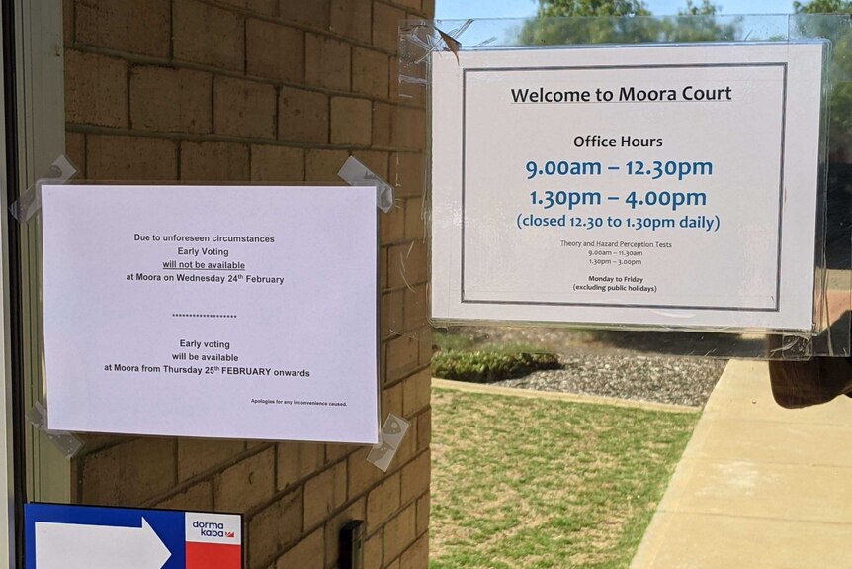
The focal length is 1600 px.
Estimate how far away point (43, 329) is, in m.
1.321
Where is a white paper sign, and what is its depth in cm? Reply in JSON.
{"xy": [628, 185], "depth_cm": 120.9}
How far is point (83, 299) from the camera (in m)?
1.311
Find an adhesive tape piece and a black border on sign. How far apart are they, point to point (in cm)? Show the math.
Adhesive tape piece: at (388, 442), depth ≈ 130.7 cm
Black border on sign: at (659, 65), depth ≈ 120.6 cm
Difference across the image ≈ 35.9 cm
Depth difference = 130.7 - 120.6 = 10.1 cm
Total distance = sqrt(difference across the image^2 + depth difference^2) = sqrt(35.9^2 + 10.1^2) = 37.3 cm
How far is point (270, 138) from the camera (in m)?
1.358
